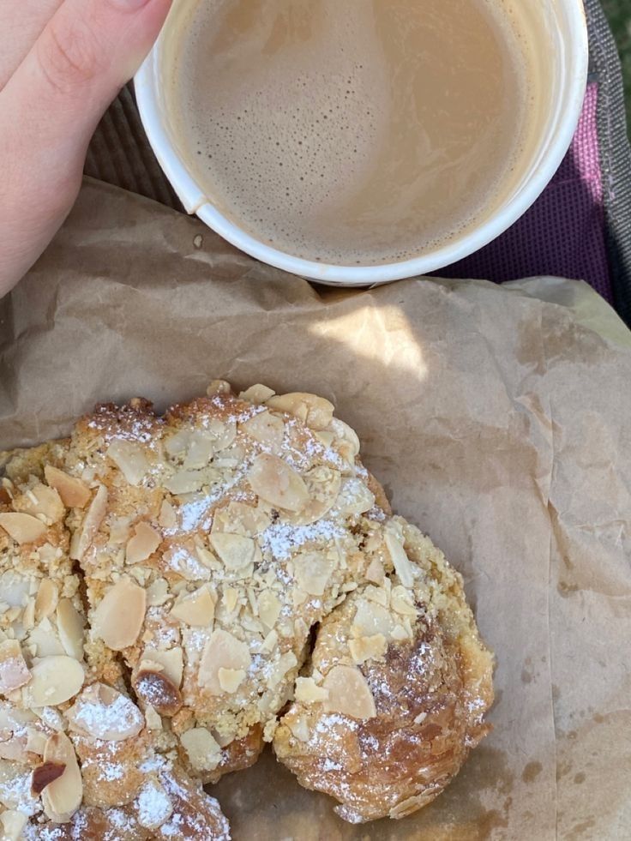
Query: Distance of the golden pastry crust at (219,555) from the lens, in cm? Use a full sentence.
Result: The golden pastry crust at (219,555) has a depth from the camera of 26.3cm.
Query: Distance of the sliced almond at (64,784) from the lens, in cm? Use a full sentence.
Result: The sliced almond at (64,784) has a depth from the camera of 25.2cm.
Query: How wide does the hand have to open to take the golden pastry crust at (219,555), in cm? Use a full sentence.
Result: A grasp on the golden pastry crust at (219,555) requires a jaw opening of about 7.9cm.
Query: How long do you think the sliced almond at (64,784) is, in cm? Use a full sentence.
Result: The physical length of the sliced almond at (64,784) comes to roughly 1.8cm.
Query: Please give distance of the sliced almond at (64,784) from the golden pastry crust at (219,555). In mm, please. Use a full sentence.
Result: The Euclidean distance from the sliced almond at (64,784) to the golden pastry crust at (219,555) measures 54mm.
